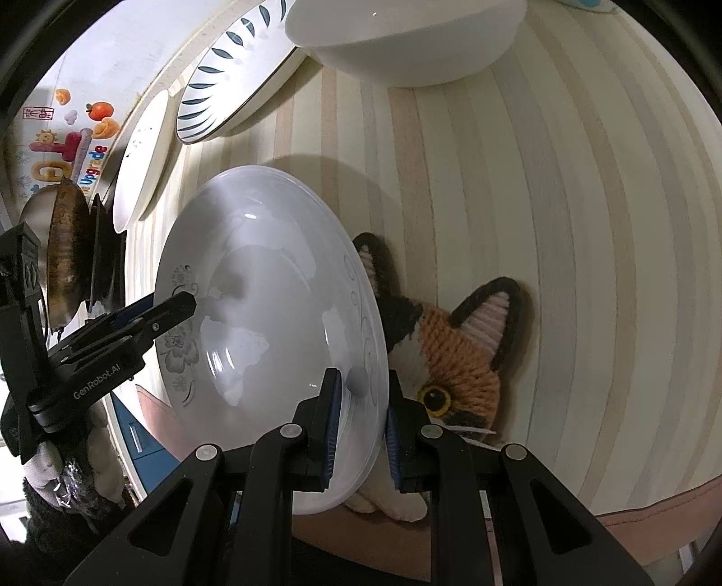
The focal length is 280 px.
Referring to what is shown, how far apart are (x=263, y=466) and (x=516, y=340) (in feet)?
0.338

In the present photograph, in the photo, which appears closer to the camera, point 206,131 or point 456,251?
point 456,251

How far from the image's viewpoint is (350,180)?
132 millimetres

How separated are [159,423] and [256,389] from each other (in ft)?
0.930

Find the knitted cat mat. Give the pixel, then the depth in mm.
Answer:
(456, 356), 115 mm

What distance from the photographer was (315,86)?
5.37 inches

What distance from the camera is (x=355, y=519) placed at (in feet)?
0.490

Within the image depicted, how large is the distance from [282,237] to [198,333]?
110 millimetres

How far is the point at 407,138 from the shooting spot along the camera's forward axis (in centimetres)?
11.6

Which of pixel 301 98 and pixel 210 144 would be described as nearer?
pixel 301 98

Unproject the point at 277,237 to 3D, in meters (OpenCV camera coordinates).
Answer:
(-0.046, -0.037, 0.146)

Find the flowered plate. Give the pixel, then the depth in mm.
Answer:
(271, 325), 154 mm

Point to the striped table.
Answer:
(564, 226)

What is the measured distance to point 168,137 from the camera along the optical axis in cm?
21.1

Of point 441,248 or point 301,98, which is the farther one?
point 301,98

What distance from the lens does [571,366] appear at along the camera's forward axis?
0.302ft

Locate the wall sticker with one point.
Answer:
[90,167]

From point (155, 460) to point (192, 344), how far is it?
1.052 metres

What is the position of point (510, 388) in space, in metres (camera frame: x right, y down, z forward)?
(0.065, 0.036, 0.105)

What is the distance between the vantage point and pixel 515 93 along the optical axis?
0.290 ft

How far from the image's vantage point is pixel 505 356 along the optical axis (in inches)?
4.15
